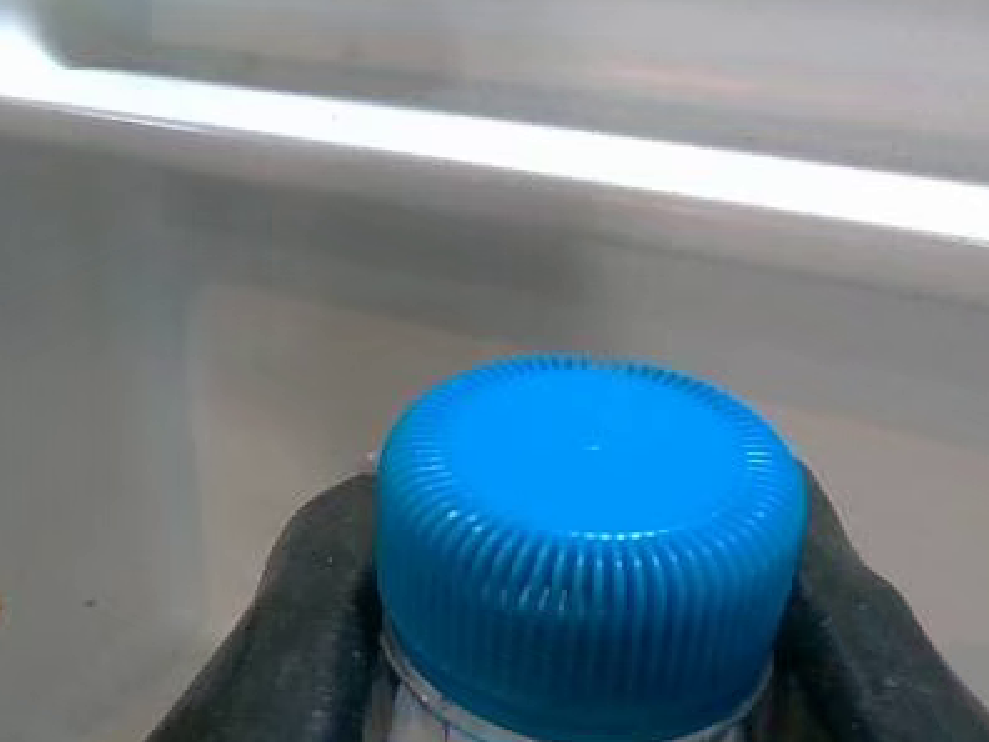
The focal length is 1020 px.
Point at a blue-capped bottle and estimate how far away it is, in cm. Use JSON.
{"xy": [590, 520], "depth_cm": 6.5}
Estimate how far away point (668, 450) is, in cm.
7.4
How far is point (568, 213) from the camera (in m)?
0.162
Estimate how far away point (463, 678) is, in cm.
6.8
